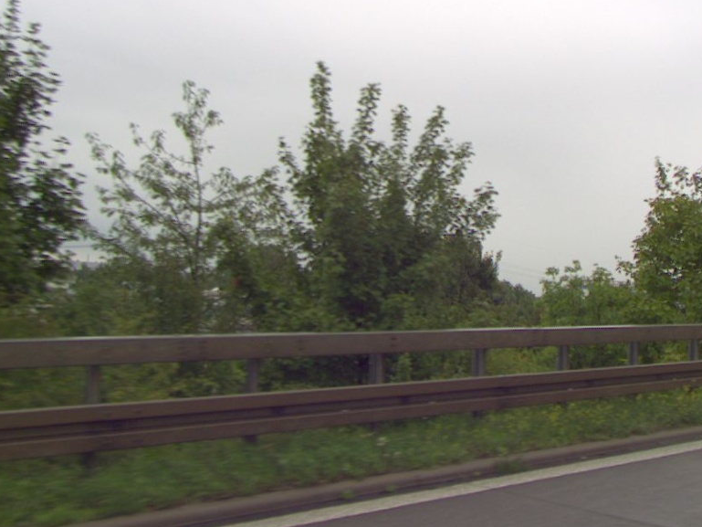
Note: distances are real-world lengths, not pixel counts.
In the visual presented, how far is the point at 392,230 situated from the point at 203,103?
532 centimetres

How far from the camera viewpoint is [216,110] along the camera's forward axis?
18.2 m

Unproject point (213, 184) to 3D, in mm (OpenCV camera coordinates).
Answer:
(-2647, -1468, 17619)

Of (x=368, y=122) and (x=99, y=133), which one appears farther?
(x=99, y=133)

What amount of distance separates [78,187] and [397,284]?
5502 mm

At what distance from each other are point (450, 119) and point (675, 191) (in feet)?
35.9

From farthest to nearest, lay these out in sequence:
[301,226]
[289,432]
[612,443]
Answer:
[301,226]
[612,443]
[289,432]

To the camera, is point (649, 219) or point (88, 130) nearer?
point (88, 130)

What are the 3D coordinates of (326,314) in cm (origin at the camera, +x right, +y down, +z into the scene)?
(-36, 74, 1363)

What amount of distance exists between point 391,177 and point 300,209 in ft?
13.7

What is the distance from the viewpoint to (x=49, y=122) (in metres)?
13.0

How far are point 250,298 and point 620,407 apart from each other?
695 cm

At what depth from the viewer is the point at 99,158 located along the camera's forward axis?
17209mm

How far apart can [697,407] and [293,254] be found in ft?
30.6

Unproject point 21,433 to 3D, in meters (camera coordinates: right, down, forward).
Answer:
(-2.10, 1.05, 5.81)

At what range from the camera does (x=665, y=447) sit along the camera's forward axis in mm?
8782

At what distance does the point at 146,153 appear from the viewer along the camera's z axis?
51.8ft

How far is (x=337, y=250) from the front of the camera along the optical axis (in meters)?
13.6

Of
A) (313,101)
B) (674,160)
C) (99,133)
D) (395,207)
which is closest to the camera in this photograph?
(395,207)

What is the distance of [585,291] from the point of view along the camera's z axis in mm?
21337

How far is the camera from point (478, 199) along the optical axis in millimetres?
15042

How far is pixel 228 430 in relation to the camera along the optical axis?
263 inches

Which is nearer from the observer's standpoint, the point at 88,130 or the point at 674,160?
the point at 88,130
